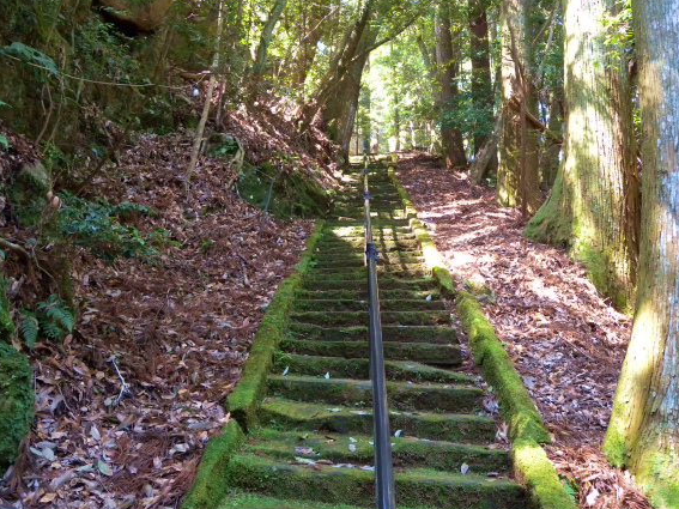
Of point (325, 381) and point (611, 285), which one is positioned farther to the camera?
point (611, 285)

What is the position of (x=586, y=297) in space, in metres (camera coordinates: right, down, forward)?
(2.97, 0.52, 6.59)

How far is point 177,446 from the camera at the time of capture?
369 cm

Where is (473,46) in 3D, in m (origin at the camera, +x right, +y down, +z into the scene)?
(4.11, -6.38, 16.79)

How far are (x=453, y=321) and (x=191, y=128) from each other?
20.6 ft

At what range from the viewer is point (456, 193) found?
1458 centimetres

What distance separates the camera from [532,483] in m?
3.45

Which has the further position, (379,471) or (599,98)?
(599,98)

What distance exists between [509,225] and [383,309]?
4.24 meters

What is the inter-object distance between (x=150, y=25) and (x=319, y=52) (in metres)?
10.4

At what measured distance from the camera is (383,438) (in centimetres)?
224

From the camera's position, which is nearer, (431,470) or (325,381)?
(431,470)

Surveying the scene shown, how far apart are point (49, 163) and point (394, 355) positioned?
385 cm

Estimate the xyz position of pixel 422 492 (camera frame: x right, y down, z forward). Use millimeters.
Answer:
(548, 1581, 3635)

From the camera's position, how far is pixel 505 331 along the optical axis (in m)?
5.73

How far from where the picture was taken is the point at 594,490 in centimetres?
354

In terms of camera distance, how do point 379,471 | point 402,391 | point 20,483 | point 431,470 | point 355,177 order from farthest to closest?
1. point 355,177
2. point 402,391
3. point 431,470
4. point 20,483
5. point 379,471

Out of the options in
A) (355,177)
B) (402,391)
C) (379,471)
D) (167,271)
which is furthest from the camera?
(355,177)

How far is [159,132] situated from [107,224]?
506cm

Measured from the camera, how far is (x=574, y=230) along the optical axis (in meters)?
7.43

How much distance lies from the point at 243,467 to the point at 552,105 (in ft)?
47.4

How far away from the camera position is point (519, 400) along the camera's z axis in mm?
4260

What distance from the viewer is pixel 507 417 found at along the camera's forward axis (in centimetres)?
428
